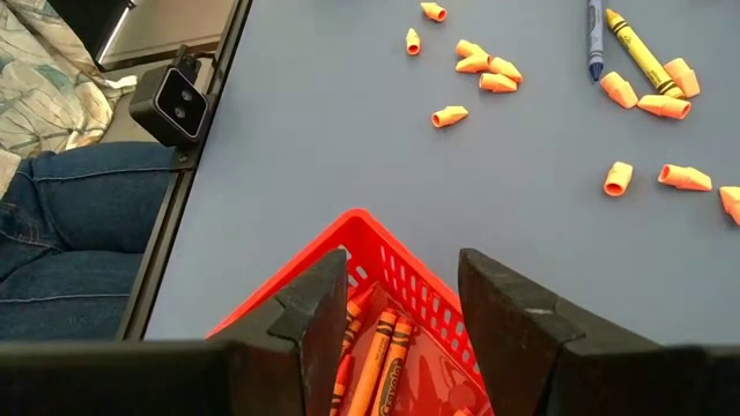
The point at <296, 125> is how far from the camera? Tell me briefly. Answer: About 300 millimeters from the camera.
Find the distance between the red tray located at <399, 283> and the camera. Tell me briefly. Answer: 187 millimeters from the camera.
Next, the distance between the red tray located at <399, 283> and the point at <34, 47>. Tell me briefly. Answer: Around 2125 millimeters, point to point.
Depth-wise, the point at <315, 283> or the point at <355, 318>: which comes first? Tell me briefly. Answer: I'd say the point at <315, 283>.
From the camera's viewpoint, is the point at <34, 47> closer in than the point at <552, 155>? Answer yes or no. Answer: no
